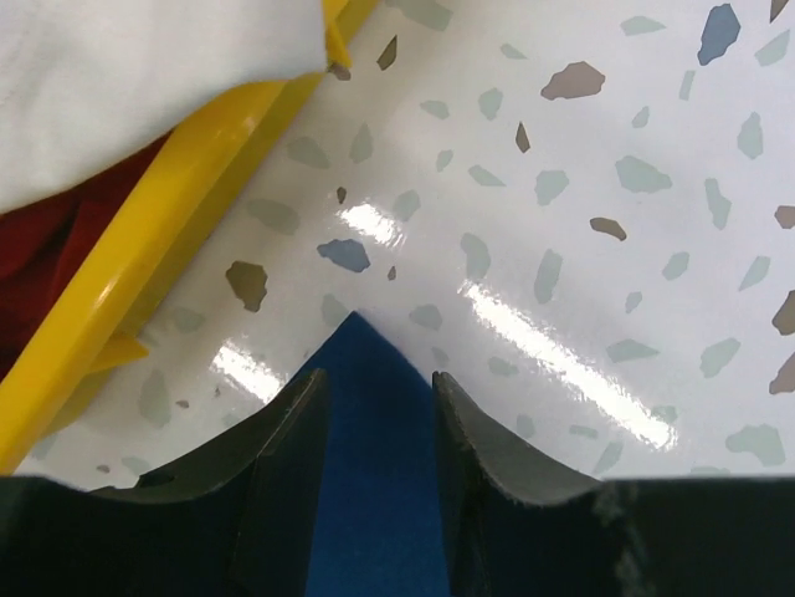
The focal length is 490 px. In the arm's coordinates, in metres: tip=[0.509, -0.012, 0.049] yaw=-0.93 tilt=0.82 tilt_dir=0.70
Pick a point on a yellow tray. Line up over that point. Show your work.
Yellow tray: pixel (214, 152)
Going straight down, the gripper lands at: (387, 366)
Error right in the picture ≈ -0.038 m
Error up in the picture ≈ 0.062 m
Picture right, in the arm's axes = (cos(yaw), sin(yaw)) = (cos(-0.93), sin(-0.93)) = (0.598, -0.802)
Picture up, in the arm's axes = (-sin(yaw), cos(yaw)) = (0.802, 0.598)
Move = error right · picture right + error up · picture up = -0.038 · (0.598, -0.802) + 0.062 · (0.802, 0.598) = (0.027, 0.068) m
Goal = tip + move = (0.509, -0.012) + (0.027, 0.068) = (0.536, 0.056) m
Length of the move = √(0.027² + 0.068²) = 0.073 m
Already lined up (within 0.02 m)? 0.073 ≥ 0.02, so no
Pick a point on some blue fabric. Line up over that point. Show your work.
Blue fabric: pixel (377, 547)
Going straight down, the gripper lands at: (387, 366)
Error right in the picture ≈ -0.003 m
Error up in the picture ≈ -0.070 m
Picture right, in the arm's axes = (cos(yaw), sin(yaw)) = (cos(-0.93), sin(-0.93)) = (0.598, -0.802)
Picture up, in the arm's axes = (-sin(yaw), cos(yaw)) = (0.802, 0.598)
Move = error right · picture right + error up · picture up = -0.003 · (0.598, -0.802) + (-0.070) · (0.802, 0.598) = (-0.058, -0.039) m
Goal = tip + move = (0.509, -0.012) + (-0.058, -0.039) = (0.451, -0.051) m
Length of the move = √((-0.058)² + (-0.039)²) = 0.070 m
Already lined up (within 0.02 m)? 0.070 ≥ 0.02, so no
